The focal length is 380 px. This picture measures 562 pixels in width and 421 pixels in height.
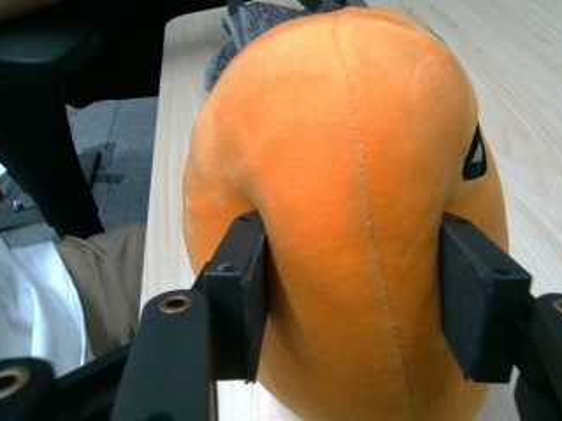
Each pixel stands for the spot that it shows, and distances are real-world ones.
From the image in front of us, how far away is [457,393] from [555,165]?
0.658ft

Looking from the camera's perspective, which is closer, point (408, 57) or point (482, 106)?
point (408, 57)

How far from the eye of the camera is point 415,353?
82 mm

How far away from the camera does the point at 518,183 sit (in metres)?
0.221

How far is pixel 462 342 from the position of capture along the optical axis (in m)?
0.074

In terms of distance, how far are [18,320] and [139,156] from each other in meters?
1.197

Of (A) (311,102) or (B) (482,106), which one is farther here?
(B) (482,106)

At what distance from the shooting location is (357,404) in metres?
0.085

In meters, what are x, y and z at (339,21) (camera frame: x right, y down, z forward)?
(0.013, -0.041, 0.082)

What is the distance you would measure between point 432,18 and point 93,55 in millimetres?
327

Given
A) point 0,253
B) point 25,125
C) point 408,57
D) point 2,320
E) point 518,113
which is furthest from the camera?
point 25,125

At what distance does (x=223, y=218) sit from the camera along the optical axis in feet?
0.341

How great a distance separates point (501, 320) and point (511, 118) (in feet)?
0.803

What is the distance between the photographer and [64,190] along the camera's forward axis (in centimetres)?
47.8

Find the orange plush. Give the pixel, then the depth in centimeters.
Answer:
(343, 132), 7.6 centimeters

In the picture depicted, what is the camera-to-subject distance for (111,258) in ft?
1.127

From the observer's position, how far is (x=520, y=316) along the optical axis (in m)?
0.066

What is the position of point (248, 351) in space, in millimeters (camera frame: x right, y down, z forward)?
(-6, 27, 73)
